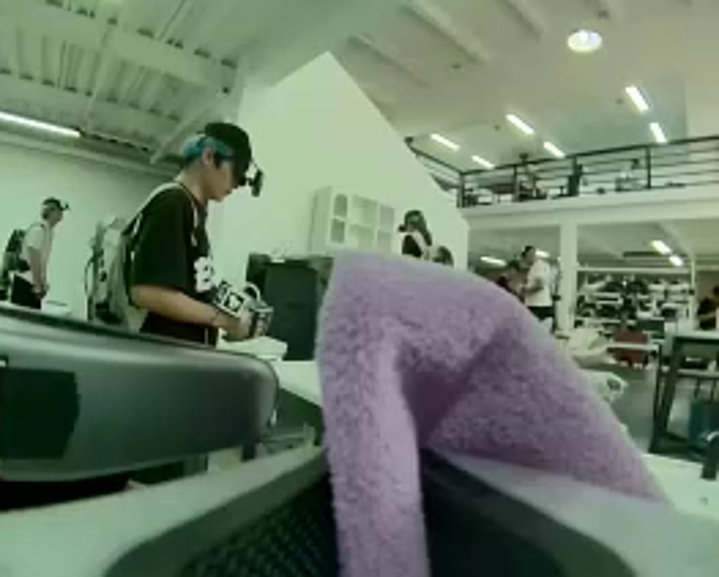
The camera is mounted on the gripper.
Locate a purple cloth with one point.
[422, 419]
